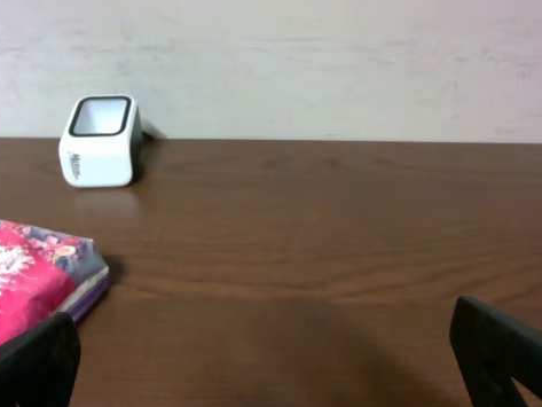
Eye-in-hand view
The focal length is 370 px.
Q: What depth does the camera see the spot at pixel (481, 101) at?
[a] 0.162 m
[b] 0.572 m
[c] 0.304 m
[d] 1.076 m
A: [b]
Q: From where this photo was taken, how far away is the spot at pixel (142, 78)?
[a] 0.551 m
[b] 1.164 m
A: [a]
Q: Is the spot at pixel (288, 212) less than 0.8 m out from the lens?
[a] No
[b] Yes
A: [b]
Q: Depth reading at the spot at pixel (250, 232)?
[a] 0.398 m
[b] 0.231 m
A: [a]
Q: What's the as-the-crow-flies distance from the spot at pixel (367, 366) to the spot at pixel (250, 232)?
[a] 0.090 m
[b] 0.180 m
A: [b]
